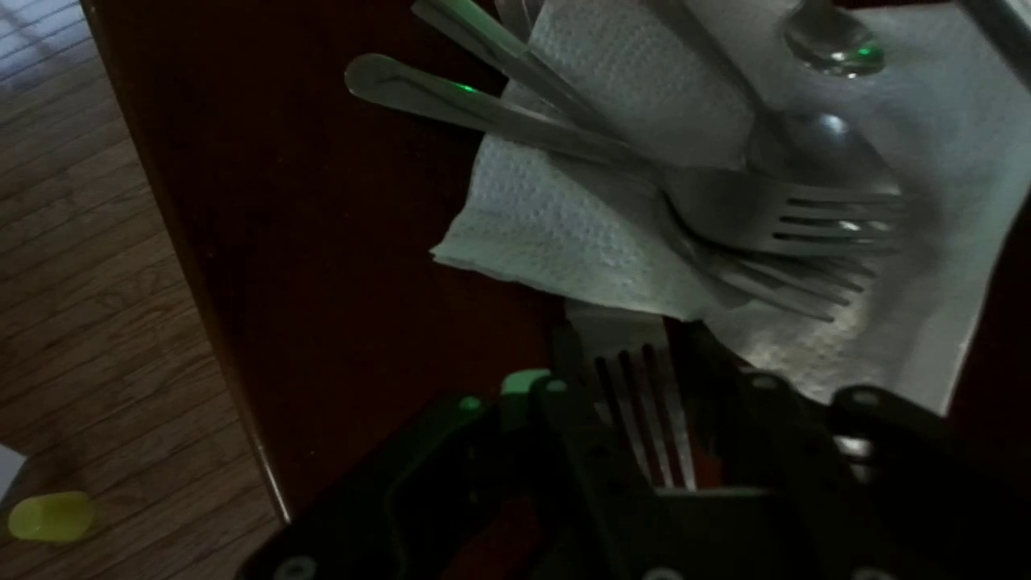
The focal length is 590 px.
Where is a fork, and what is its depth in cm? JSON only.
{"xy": [760, 214], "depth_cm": 17.1}
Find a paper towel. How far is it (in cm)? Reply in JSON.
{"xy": [552, 230], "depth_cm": 18.2}
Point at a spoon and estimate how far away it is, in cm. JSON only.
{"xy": [832, 43], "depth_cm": 18.3}
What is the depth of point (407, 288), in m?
0.192
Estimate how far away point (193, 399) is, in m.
1.008
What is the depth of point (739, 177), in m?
0.176
